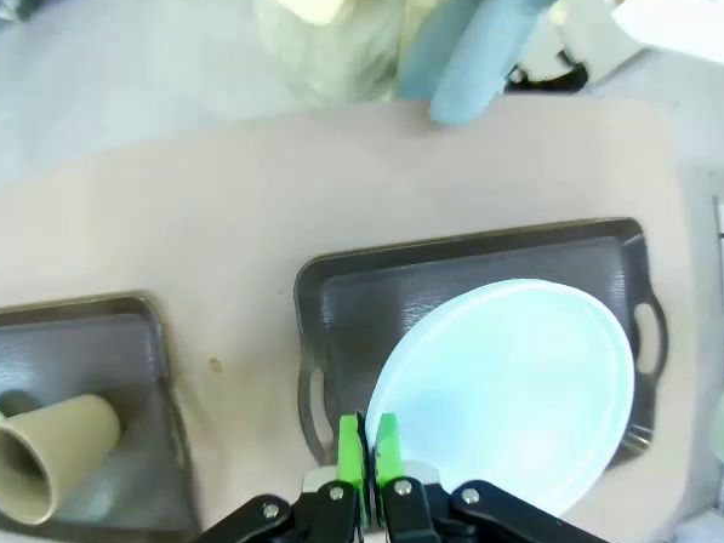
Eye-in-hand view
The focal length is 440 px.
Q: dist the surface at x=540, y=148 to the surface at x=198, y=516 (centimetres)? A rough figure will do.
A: roughly 56 cm
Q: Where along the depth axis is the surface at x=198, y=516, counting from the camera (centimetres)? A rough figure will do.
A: roughly 39 cm
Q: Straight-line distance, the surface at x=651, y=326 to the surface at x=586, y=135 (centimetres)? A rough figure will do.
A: roughly 26 cm
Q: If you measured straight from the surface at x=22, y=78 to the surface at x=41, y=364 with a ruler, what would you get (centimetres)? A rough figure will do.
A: roughly 137 cm
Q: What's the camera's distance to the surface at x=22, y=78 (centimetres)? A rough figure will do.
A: roughly 109 cm
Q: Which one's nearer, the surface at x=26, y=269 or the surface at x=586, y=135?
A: the surface at x=26, y=269
